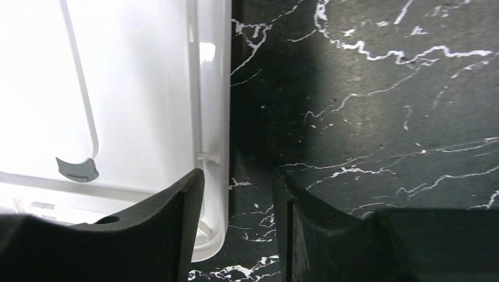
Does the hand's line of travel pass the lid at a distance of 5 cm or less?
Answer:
No
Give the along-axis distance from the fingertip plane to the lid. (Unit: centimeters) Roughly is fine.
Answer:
Approx. 3 cm
